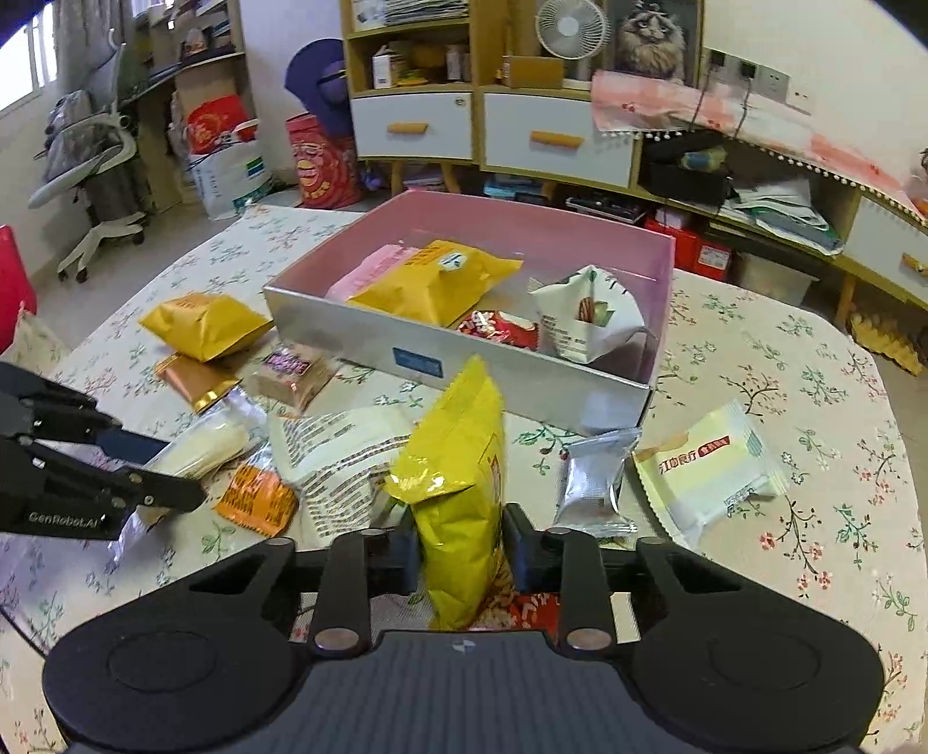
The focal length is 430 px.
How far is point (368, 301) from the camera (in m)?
0.253
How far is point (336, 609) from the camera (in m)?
0.063
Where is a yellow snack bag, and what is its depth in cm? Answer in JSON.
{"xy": [446, 472], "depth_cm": 11.4}
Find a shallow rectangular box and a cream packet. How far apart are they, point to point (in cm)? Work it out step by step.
Shallow rectangular box: pixel (546, 388), depth ≈ 21.4 cm
Cream packet: pixel (591, 315), depth ≈ 23.1 cm
Offset in the image plane ≈ 5.2 cm
Depth offset = 23.1 - 21.4 = 1.7 cm
Total distance = √(offset in the image plane² + depth offset²) = √(5.2² + 1.7²) = 5.5 cm
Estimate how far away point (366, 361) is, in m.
0.264
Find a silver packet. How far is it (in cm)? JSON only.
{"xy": [594, 464], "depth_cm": 19.3}
